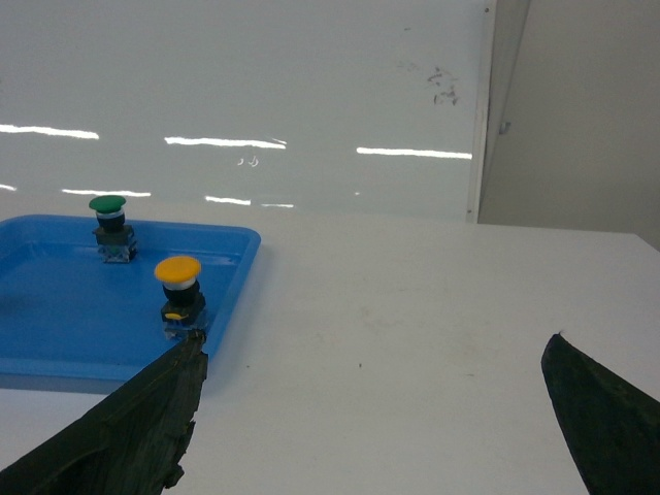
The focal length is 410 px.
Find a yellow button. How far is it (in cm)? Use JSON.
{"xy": [177, 268], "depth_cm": 36.1}
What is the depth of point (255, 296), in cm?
45.9
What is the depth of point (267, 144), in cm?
67.0
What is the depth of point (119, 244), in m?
0.48
